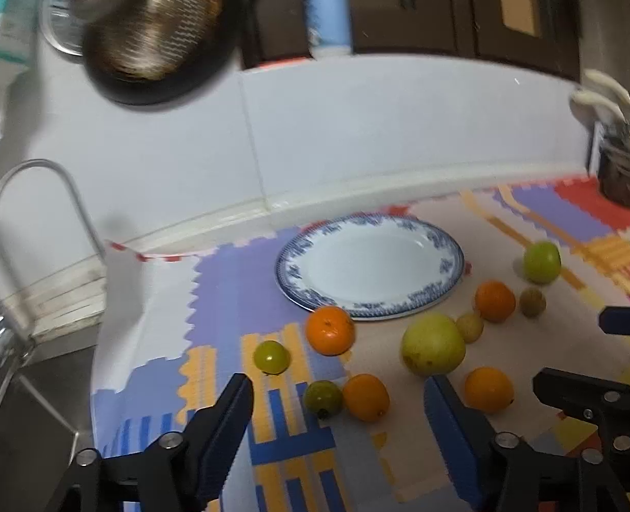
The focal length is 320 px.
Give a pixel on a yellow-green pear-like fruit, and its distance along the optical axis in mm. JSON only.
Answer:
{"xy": [432, 344], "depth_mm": 205}

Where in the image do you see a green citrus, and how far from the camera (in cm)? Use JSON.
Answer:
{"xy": [322, 398], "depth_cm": 20.2}

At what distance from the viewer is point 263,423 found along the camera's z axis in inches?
8.35

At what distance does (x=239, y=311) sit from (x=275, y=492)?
20.4 centimetres

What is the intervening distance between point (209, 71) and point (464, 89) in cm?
37.7

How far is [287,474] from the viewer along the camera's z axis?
0.17 meters

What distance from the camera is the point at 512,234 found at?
15.24 inches

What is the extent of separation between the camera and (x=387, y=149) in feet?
1.48

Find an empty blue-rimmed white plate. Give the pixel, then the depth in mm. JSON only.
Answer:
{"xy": [445, 246], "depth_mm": 363}

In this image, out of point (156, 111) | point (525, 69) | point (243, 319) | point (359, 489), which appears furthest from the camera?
point (525, 69)

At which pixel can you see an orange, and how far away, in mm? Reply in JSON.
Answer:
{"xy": [365, 396], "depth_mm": 193}

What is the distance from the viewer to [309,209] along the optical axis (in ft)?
1.51

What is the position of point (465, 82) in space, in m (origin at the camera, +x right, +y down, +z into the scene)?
(0.230, -0.288, 0.409)

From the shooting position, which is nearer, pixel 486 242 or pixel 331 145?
pixel 486 242

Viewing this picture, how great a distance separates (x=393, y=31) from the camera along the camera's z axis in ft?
1.36

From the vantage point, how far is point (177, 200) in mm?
422

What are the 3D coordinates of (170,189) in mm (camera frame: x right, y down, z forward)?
(-205, -99, 412)

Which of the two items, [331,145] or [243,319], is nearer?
[243,319]

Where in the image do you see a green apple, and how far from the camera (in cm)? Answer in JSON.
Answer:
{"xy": [542, 261], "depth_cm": 27.3}

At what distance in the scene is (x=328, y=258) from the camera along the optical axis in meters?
0.39

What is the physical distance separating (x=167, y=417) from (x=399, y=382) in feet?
0.66

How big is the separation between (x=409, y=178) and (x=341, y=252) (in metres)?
0.18
